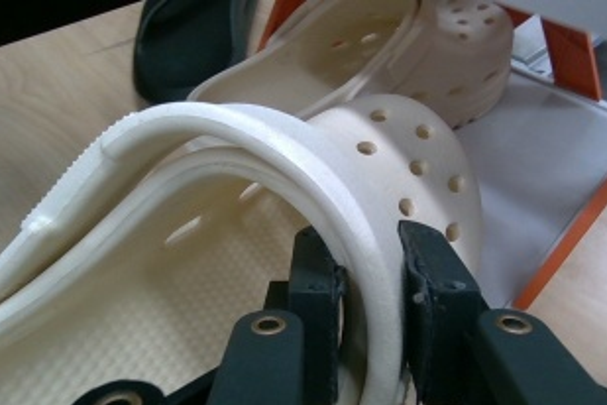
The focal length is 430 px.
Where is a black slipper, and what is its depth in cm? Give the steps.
Pixel: (191, 40)
Opposite edges: (134, 52), (244, 52)
Apparent size = 244 - 134 = 110 px
True size: about 9.1 cm
Depth = focal length * true size / apparent size = 430 * 9.1 / 110 = 35.6 cm
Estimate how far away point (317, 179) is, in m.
0.089
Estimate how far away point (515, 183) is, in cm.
29.0
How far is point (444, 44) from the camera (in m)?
0.266
